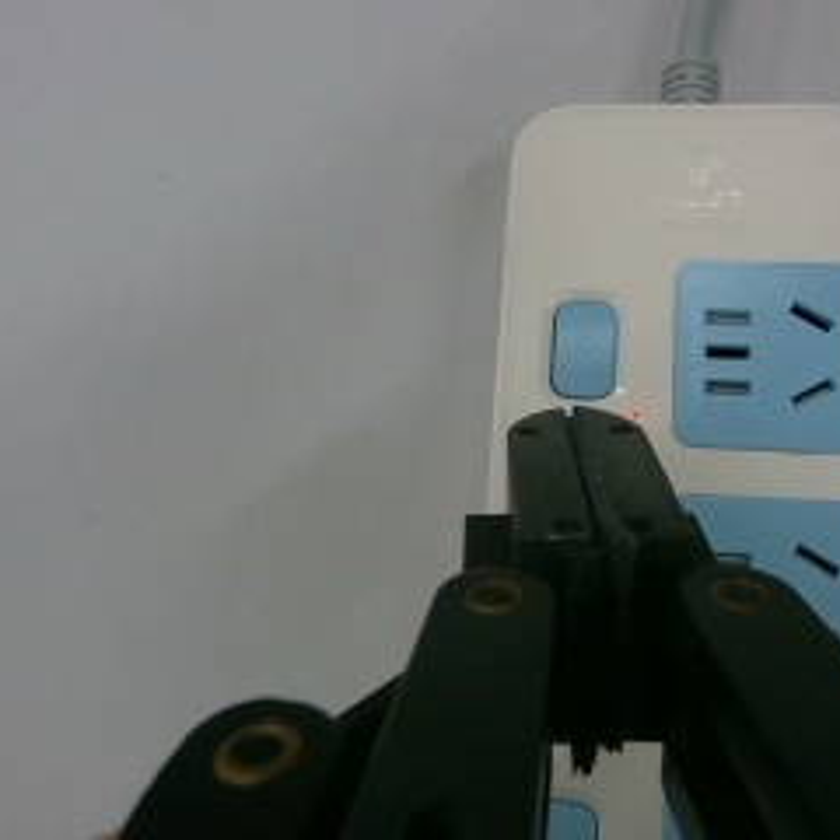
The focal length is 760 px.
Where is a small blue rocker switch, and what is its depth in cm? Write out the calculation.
Position in the image: (589, 344)
Edge pixels: (551, 351), (614, 351)
Apparent span = 614 - 551 = 63 px
True span ≈ 1.1 cm
Distance from the camera = focal length × true span / apparent span = 760 × 1.1 / 63 = 13.3 cm
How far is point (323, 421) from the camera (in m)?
0.171
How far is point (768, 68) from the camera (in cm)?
18.2
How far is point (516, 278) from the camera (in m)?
0.146
